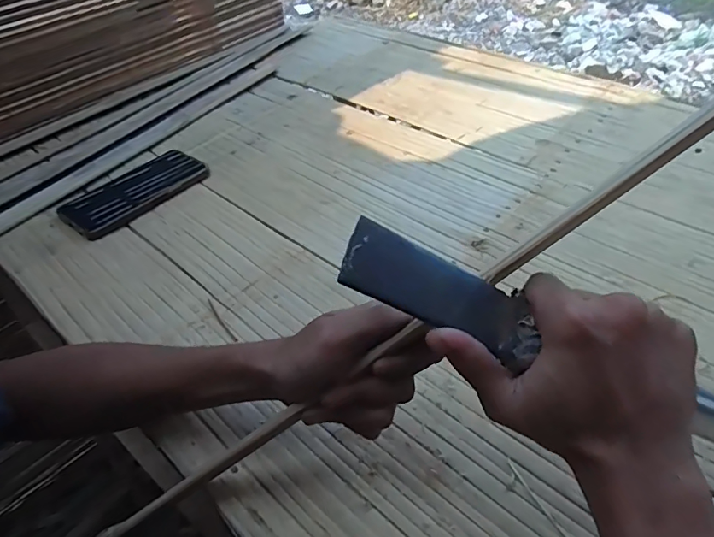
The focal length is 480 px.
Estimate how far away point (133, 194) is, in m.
0.584
